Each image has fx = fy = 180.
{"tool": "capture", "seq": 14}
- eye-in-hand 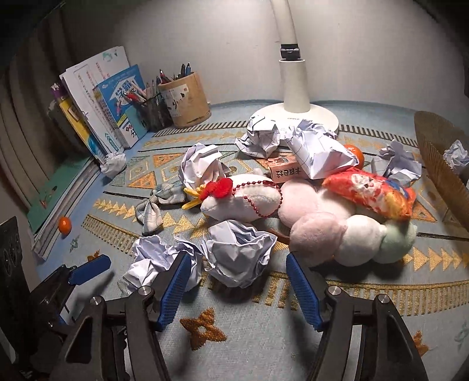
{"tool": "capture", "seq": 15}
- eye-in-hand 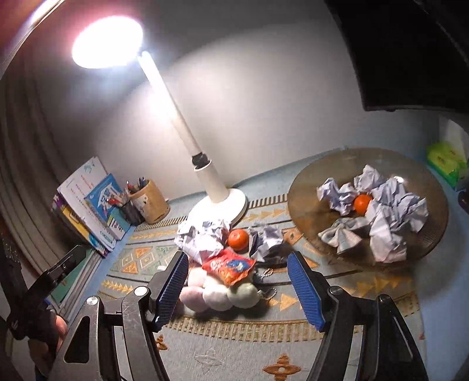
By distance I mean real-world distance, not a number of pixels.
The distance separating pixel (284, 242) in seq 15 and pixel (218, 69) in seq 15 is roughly 39 centimetres.
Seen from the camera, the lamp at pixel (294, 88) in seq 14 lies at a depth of 25 centimetres.
